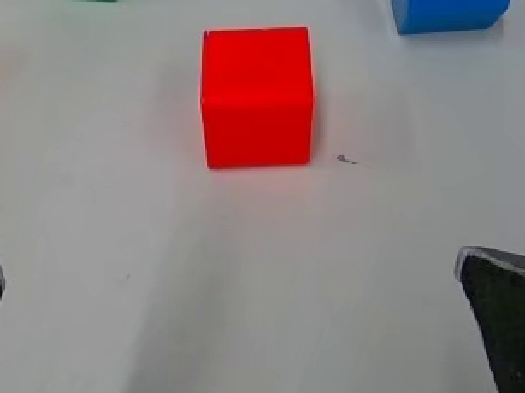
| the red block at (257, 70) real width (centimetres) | 3 |
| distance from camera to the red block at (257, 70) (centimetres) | 18 |
